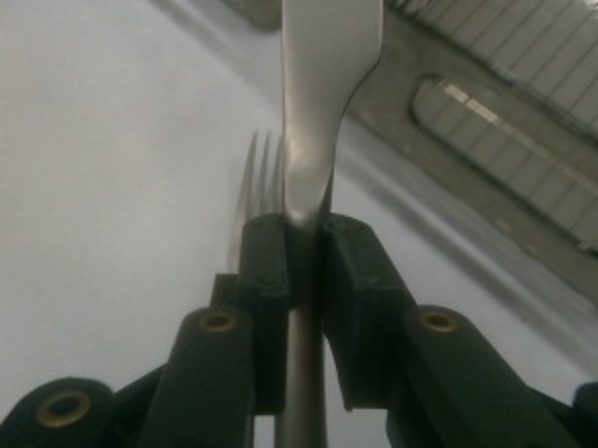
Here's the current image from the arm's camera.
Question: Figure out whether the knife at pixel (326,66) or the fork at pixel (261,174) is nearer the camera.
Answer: knife

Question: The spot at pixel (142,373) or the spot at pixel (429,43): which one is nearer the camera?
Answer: spot at pixel (142,373)

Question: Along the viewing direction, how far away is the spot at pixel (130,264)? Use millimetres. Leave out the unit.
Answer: 189

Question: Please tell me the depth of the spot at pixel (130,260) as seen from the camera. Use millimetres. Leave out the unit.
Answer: 189

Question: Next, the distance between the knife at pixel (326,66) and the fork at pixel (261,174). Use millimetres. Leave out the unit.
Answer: 120

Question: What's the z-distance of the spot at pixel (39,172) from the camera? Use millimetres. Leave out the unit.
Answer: 199

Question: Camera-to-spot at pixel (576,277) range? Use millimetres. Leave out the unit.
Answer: 183

